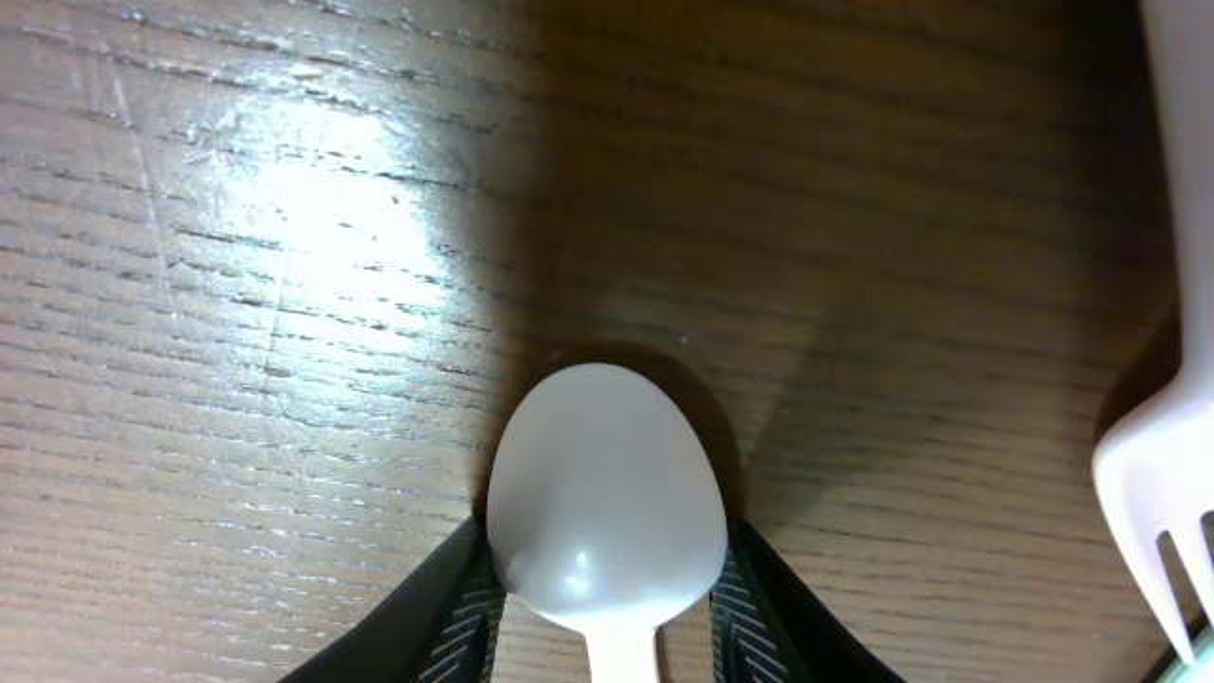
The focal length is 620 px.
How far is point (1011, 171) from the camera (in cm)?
6.3
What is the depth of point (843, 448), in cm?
8.6
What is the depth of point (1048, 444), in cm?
8.5
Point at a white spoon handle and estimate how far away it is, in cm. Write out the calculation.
Position in the image: (621, 651)
Edge pixels: (588, 656), (655, 656)
Apparent size = 655 − 588 = 67 px
Actual size ≈ 1.3 cm
Distance from the camera = focal length × actual size / apparent size = 620 × 1.3 / 67 = 12.0 cm
